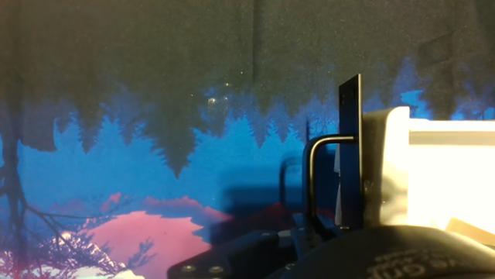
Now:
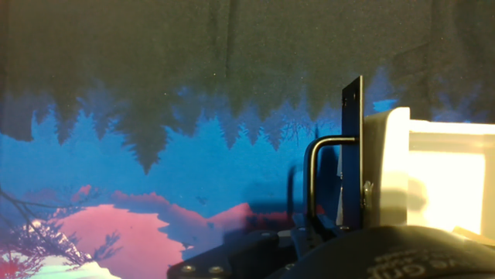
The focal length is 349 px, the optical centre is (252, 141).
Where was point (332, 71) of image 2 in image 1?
[359, 64]
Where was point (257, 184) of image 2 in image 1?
[289, 181]
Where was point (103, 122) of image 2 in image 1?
[129, 128]
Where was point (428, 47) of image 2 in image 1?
[452, 36]
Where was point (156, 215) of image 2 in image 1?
[189, 218]
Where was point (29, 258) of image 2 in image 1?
[60, 271]
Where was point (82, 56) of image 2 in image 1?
[102, 59]
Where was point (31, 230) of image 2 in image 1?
[61, 243]
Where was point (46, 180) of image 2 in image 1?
[74, 191]
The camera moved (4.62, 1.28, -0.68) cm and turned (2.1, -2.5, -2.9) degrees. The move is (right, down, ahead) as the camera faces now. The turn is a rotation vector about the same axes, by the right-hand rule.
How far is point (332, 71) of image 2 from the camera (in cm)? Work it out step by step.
In image 1: (359, 64)
Lens distortion: small
Corrected for the turn = (359, 64) rotated by (-2.1, 2.5, 2.9) degrees = (379, 82)
Shift in x = 379 - 332 = 47 px
Pixels from centre = 379 - 252 = 127 px
Depth = (focal length × move right - pixels from centre × move ahead) / shift = (349 × 4.62 - 127 × (-0.68)) / 47 = (1612.38 - (-86.36)) / 47 = 1698.74 / 47 = 36.1 cm
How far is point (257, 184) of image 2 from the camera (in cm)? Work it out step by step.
In image 1: (289, 181)
Lens distortion: small
Corrected for the turn = (289, 181) rotated by (-2.1, 2.5, 2.9) degrees = (302, 197)
Shift in x = 302 - 257 = 45 px
Pixels from centre = 302 - 252 = 50 px
Depth = (focal length × move right - pixels from centre × move ahead) / shift = (349 × 4.62 - 50 × (-0.68)) / 45 = (1612.38 - (-34)) / 45 = 1646.38 / 45 = 36.6 cm
